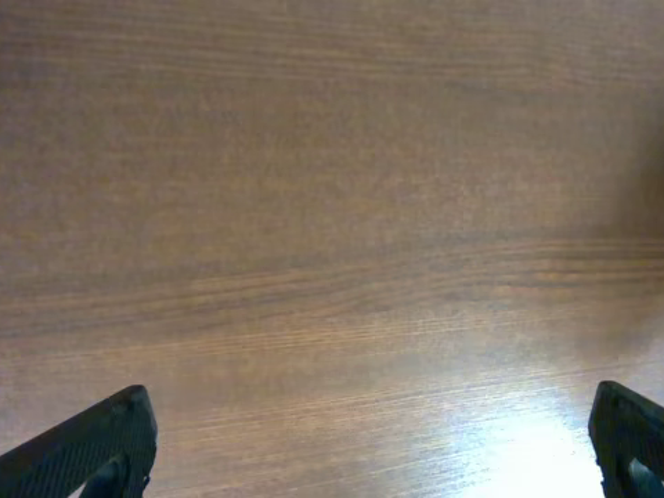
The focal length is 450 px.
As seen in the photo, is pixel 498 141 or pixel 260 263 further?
pixel 498 141

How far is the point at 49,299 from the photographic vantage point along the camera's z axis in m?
0.287

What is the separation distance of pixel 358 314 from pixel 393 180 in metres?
0.101

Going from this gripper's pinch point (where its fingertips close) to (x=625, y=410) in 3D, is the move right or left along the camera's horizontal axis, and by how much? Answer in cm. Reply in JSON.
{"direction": "right", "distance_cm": 4.6}

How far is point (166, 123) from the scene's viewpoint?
1.011 feet

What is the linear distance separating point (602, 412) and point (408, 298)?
0.771 feet

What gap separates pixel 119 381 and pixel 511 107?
343 mm

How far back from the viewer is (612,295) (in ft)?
1.143

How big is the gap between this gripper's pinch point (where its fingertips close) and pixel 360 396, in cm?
22.6

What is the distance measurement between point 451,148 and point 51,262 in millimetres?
279

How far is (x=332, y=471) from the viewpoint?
0.302 meters

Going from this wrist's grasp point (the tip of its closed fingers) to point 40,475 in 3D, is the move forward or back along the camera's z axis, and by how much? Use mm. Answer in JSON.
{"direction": "back", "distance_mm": 26}

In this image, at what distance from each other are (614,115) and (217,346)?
1.218 ft

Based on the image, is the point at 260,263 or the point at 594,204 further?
the point at 594,204

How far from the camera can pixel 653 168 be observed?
367mm

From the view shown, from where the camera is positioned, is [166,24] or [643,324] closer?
[166,24]

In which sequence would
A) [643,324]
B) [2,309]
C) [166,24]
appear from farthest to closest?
[643,324], [166,24], [2,309]

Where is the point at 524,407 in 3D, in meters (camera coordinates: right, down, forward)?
(0.147, 0.121, 0.327)

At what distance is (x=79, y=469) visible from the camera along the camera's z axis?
3.02 inches

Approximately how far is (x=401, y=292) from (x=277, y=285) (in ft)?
0.289

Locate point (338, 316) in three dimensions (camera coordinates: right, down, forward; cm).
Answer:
(0.5, 4.6, 31.3)

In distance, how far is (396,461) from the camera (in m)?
0.309

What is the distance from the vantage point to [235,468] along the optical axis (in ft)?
0.962

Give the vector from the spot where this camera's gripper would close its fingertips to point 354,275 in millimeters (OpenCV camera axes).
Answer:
(8, -15, 223)

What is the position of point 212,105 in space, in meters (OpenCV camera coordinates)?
(-0.080, -0.097, 0.313)

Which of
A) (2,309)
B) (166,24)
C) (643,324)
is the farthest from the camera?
(643,324)

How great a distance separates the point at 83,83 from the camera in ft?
0.993
